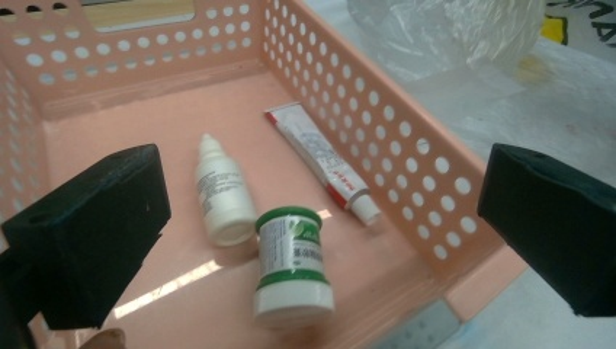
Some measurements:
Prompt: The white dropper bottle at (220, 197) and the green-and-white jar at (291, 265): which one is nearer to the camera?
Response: the green-and-white jar

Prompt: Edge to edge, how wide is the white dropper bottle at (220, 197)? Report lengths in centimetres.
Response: 2.9 cm

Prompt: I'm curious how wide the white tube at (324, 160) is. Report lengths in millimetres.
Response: 23 mm

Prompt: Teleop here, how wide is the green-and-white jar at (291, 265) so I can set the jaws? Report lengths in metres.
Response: 0.032 m

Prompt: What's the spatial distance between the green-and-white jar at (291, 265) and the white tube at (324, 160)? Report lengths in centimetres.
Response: 9.3 cm

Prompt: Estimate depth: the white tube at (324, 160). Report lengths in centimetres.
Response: 22.8 cm

